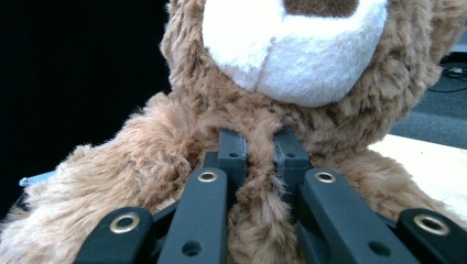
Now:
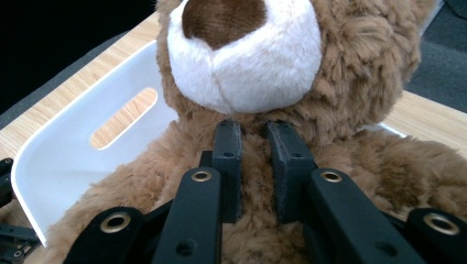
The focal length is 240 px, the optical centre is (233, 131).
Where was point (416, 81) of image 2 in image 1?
hidden
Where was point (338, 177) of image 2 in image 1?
on the gripper
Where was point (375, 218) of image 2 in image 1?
on the gripper
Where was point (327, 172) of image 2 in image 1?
on the gripper
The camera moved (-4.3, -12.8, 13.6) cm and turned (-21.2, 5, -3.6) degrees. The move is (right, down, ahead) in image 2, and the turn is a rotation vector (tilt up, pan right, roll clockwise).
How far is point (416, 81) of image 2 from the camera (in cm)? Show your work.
Same point in image 1: hidden, so can't triangulate
Depth ≈ 110.4 cm
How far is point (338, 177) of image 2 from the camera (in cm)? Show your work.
Same point in image 1: it moves with the camera, so can't triangulate
Depth ≈ 7.0 cm
